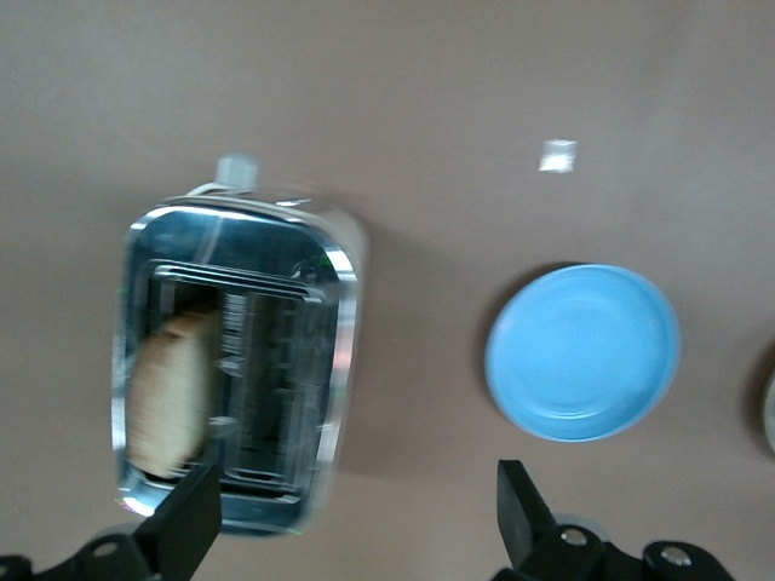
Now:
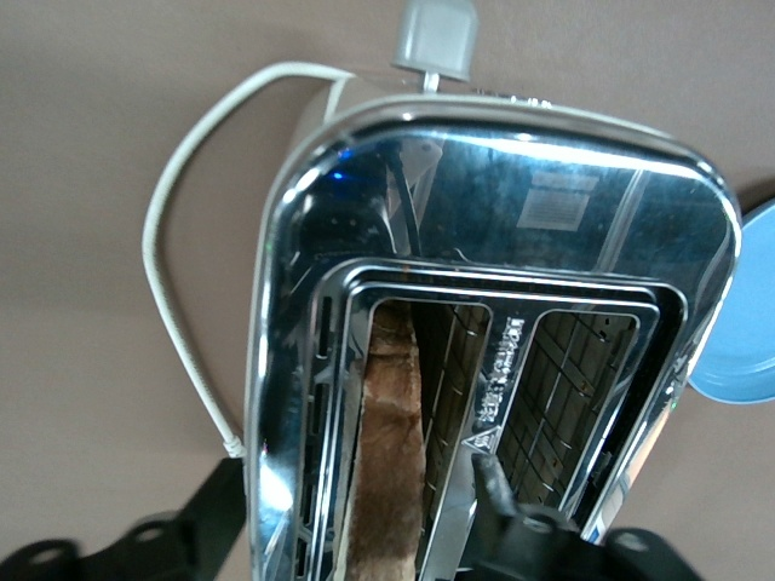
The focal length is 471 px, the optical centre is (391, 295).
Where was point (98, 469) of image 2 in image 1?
[75, 440]
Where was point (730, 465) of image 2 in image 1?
[583, 511]
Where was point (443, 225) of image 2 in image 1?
[194, 247]
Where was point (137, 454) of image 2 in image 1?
[102, 431]
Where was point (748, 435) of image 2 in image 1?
[593, 482]
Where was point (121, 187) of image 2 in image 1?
[117, 247]
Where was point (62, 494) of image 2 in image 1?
[48, 457]
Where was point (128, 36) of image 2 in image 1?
[132, 168]
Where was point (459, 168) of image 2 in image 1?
[198, 223]
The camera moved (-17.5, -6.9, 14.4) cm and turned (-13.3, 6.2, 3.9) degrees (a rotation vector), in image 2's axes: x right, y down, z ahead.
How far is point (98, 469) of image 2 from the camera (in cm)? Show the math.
Same point in image 1: (75, 440)
Lens distortion: small
With the camera's turn undone = (75, 440) rotated by (13.3, -6.2, -3.9) degrees = (21, 356)
Disparity in y = 356 − 469 = -113 px
Pixels from centre = 356 − 295 = 61 px
Depth = (focal length × move down − pixels from centre × move ahead) / disparity = (471 × (-6.9) − 61 × 14.4) / (-113) = (-3249.9 − 878.4) / (-113) = -4128.3 / (-113) = 36.5 cm
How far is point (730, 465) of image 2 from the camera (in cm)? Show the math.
Same point in image 1: (583, 511)
Lens distortion: small
With the camera's turn undone = (583, 511) rotated by (13.3, -6.2, -3.9) degrees = (524, 374)
Disparity in x = 524 − 730 = -206 px
Pixels from centre = 524 − 391 = 133 px
Depth = (focal length × move right − pixels from centre × move ahead) / disparity = (471 × (-17.5) − 133 × 14.4) / (-206) = (-8242.5 − 1915.2) / (-206) = -10157.7 / (-206) = 49.3 cm
